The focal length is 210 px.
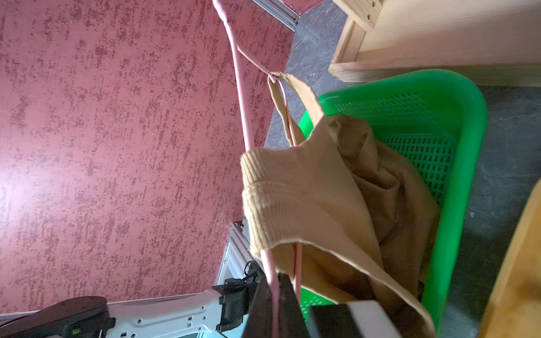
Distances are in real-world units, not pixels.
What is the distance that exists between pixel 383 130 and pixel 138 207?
2.256ft

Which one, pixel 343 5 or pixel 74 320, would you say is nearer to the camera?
pixel 74 320

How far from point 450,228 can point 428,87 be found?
14.5cm

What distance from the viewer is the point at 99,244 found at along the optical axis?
60.8 cm

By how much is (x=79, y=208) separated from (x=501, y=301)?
82.4 centimetres

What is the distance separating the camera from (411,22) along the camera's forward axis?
0.349m

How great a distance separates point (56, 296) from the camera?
0.587 m

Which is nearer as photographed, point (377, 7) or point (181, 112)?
point (377, 7)

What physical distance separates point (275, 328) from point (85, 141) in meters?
0.685

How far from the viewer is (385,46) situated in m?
0.383

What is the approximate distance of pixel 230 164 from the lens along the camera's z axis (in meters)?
0.748

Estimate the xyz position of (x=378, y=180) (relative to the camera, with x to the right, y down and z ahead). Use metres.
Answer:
(0.161, 0.016, 0.302)

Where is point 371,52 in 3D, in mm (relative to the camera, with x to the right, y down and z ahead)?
(200, -214, 406)

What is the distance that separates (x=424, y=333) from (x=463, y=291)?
113mm

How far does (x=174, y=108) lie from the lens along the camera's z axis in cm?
62.1

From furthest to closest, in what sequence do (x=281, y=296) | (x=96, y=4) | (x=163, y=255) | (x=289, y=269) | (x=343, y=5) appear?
1. (x=163, y=255)
2. (x=96, y=4)
3. (x=343, y=5)
4. (x=289, y=269)
5. (x=281, y=296)

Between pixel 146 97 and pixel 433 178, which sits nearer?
pixel 433 178

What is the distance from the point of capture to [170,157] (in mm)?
646

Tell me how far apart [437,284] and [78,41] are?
78.2cm

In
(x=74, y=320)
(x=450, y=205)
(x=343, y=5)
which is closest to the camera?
(x=450, y=205)

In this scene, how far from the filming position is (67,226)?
562mm

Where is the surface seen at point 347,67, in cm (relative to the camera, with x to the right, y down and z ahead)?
(14.6, -17.9, 38.8)

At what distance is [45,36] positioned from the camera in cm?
46.6
